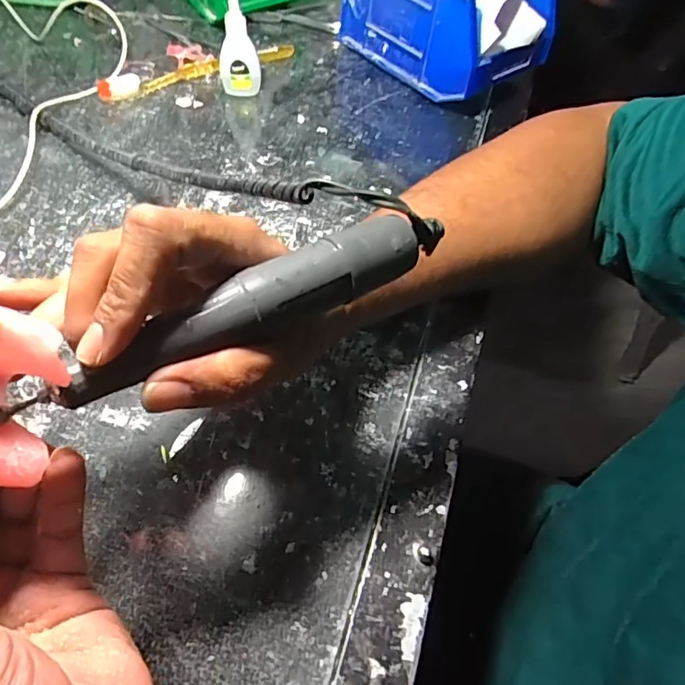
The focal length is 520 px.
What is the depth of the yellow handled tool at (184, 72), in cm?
48.3
